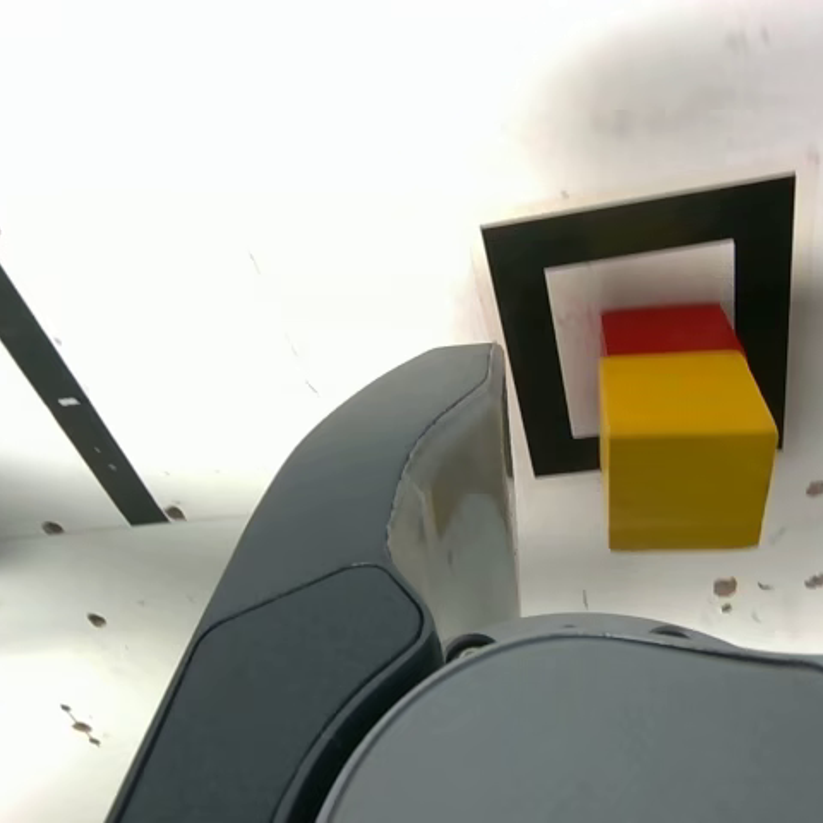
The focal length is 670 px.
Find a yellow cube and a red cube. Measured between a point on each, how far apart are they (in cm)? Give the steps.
Yellow cube: at (686, 448), depth ~ 16.6 cm
Red cube: at (667, 326), depth ~ 21.7 cm
Offset across the image ~ 3.8 cm
Depth offset = 21.7 - 16.6 = 5.1 cm
Straight-line distance = sqrt(offset across the image**2 + depth offset**2) = sqrt(3.8**2 + 5.1**2) = 6.4 cm
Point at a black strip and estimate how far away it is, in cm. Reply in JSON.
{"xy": [47, 388], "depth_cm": 26.4}
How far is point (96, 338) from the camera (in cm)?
24.9
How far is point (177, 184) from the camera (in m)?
0.21
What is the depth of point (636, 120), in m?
0.20
